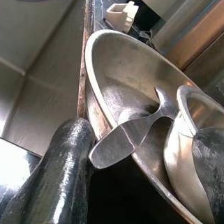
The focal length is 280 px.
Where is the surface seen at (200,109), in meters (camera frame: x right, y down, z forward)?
(0.068, -0.002, 0.219)

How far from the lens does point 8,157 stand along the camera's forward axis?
0.097m

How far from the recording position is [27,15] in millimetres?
498

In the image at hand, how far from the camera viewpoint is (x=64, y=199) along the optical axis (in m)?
0.059

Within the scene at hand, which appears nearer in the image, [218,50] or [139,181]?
[139,181]

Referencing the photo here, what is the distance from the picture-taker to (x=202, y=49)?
0.353m

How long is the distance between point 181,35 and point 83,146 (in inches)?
11.94

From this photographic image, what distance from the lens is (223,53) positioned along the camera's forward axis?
35.4cm

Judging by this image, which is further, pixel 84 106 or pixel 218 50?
pixel 218 50

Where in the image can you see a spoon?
(132, 137)

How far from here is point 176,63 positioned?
362mm

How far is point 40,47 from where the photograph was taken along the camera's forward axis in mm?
527

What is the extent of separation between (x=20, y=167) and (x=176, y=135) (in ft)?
0.349

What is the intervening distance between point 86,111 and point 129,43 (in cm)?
10.0

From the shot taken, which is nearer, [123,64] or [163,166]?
[163,166]

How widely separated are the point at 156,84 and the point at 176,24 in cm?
14.6

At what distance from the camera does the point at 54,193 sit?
6.0 centimetres

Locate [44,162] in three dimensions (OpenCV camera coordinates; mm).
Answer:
(-18, 13, 72)
